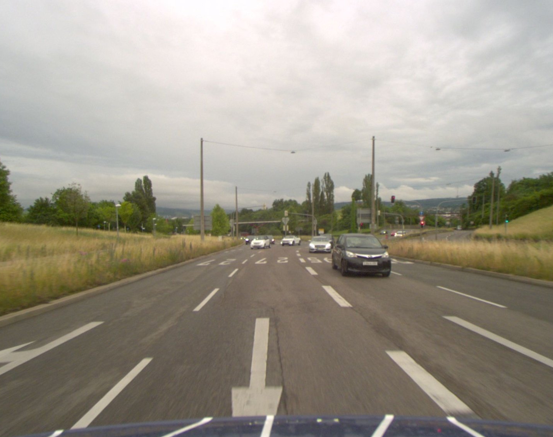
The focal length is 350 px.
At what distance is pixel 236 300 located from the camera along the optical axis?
9028mm

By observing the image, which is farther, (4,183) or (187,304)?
(4,183)

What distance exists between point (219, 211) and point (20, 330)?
6819 centimetres

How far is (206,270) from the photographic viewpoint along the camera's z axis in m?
16.8

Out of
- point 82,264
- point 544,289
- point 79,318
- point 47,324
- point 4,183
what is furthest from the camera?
point 4,183

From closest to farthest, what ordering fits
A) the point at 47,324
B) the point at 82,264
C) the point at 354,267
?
the point at 47,324, the point at 82,264, the point at 354,267

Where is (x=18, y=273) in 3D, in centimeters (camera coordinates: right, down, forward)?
(-719, 154, 962)

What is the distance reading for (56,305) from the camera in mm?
8116

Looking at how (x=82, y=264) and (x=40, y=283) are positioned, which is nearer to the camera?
(x=40, y=283)

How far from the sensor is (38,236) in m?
28.0

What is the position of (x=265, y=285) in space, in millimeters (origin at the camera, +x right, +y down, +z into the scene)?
(-369, 2198, 11375)

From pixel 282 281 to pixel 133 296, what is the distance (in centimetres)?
466

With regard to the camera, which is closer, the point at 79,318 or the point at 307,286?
the point at 79,318

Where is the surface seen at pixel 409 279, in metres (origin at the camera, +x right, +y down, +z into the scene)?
(4.58, 2.13, 12.12)

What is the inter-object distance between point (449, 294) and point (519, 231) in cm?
4559

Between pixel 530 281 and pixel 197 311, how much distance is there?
10.4m

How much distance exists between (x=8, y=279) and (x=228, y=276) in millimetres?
7605

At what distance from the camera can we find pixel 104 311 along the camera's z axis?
26.0ft

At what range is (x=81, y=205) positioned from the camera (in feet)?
113

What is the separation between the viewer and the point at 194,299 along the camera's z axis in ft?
30.5

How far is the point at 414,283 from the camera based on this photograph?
1145 centimetres

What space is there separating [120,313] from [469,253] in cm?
1552

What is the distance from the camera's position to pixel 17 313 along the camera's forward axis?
23.1 ft
